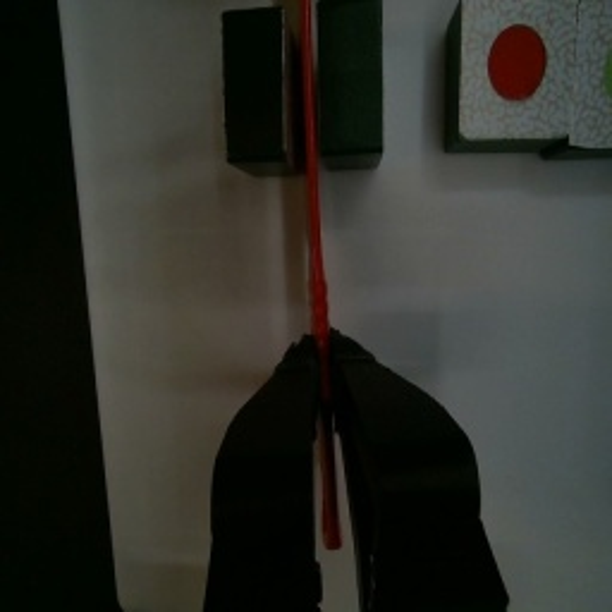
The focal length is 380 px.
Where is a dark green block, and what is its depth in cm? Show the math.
Location: (350, 29)
Edges: (319, 84), (381, 84)
Span in the image = 381 − 319 = 62 px
Physical span ≈ 1.7 cm
Distance = focal length × physical span / span in the image = 380 × 1.7 / 62 = 10.4 cm
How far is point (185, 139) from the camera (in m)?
0.14
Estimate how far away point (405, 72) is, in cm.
13.3
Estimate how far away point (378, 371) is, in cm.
10.0
